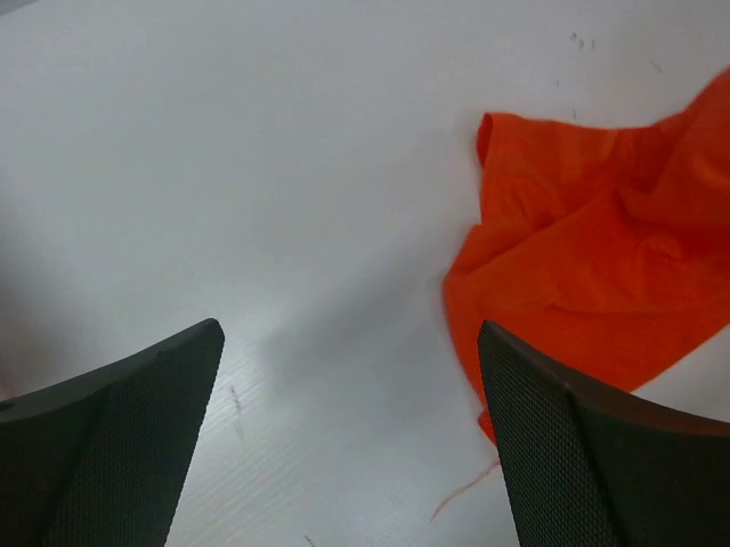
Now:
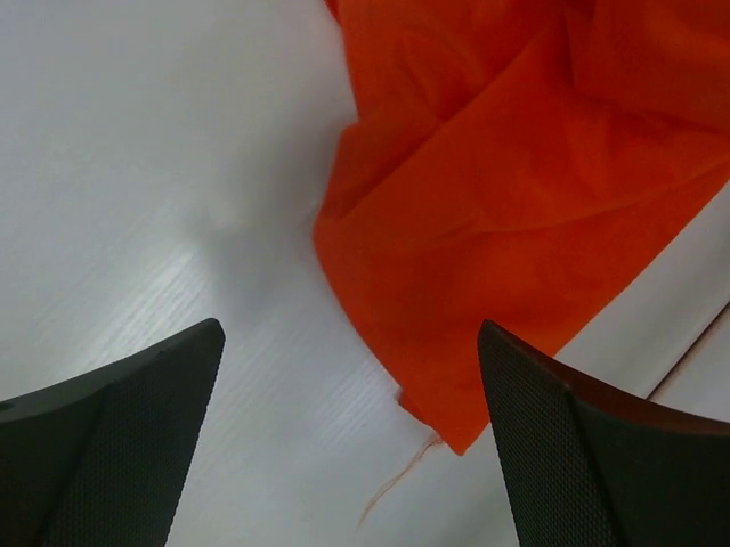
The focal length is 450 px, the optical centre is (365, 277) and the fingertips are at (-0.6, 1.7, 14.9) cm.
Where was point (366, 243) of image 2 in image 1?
[475, 297]
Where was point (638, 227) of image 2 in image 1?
[667, 331]
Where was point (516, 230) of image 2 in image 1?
[577, 310]
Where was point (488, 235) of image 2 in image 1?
[558, 309]
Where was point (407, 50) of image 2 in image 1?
[519, 189]
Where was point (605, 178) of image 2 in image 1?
[642, 289]
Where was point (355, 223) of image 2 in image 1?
[471, 283]
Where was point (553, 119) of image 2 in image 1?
[608, 244]
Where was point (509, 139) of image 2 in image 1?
[577, 250]
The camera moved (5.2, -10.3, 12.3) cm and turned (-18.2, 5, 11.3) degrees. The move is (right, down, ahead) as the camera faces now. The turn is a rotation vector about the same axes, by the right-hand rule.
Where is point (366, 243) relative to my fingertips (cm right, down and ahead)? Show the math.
Match in image 1: (475, 297)
Lens distortion: small
Without the rotation = (475, 297) rotated by (18.2, -5, -11.3) degrees = (425, 134)
Shift in y = 134 − 243 = -109 px
Pixels from centre = 134 − 277 = -143 px
Depth = (focal length × move down − pixels from centre × move ahead) ÷ shift = (450 × (-10.3) − (-143) × 12.3) ÷ (-109) = (-4635 − (-1758.9)) ÷ (-109) = -2876.1 ÷ (-109) = 26.4 cm
Right of the camera = (x − centre x) × depth ÷ focal length = (366 − 365) × 26.4 ÷ 450 = 0.1 cm
Down from the camera = (y − centre y) × depth ÷ focal length = (243 − 277) × 26.4 ÷ 450 = -2.0 cm
Offset = (right, down, depth) − fingertips = (0.1, -2.0, 26.4) − (-0.6, 1.7, 14.9) = (0.7, -3.7, 11.5) cm
If I closed now, would that point be between the fingertips? no
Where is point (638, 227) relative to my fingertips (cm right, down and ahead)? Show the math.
Match in image 1: (667, 331)
Lens distortion: small
Without the rotation = (667, 331) rotated by (18.2, -5, -11.3) degrees = (612, 132)
Shift in y = 132 − 227 = -95 px
Pixels from centre = 132 − 277 = -145 px
Depth = (focal length × move down − pixels from centre × move ahead) ÷ shift = (450 × (-10.3) − (-145) × 12.3) ÷ (-95) = (-4635 − (-1783.5)) ÷ (-95) = -2851.5 ÷ (-95) = 30.0 cm
Right of the camera ≈ 18.4 cm
Down from the camera ≈ -3.4 cm
Offset = (right, down, depth) − fingertips = (18.4, -3.4, 30.0) − (-0.6, 1.7, 14.9) = (19.0, -5.1, 15.1) cm
If I closed now, would that point be between the fingertips? no
